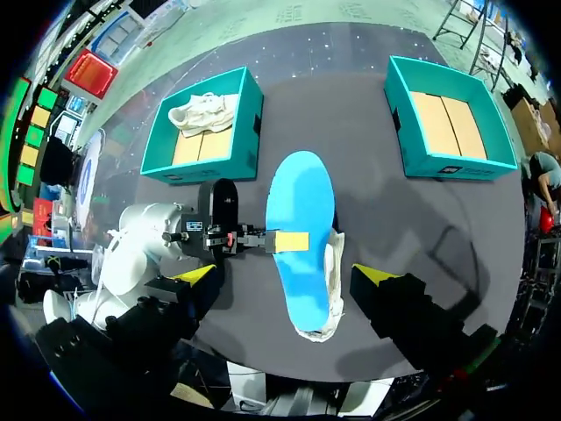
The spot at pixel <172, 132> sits 0.58 metres from the camera.
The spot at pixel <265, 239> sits 0.21 metres from the camera.
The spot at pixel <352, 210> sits 0.42 metres from the camera.
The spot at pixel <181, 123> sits 0.51 metres from the camera.
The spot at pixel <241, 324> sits 0.45 metres from the camera.
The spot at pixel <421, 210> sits 0.37 metres from the camera.
